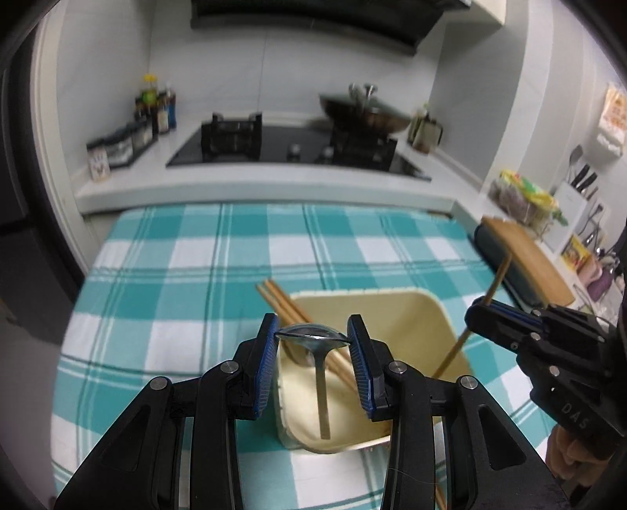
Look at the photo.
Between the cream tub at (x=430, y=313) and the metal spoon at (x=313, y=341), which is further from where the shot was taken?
The cream tub

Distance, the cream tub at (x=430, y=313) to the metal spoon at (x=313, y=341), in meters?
0.173 m

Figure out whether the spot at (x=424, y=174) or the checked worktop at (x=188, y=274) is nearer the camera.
The checked worktop at (x=188, y=274)

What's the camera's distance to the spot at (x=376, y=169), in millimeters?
625 mm

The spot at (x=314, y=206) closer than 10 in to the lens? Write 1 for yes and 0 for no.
0

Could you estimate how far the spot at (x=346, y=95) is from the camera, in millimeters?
668 mm

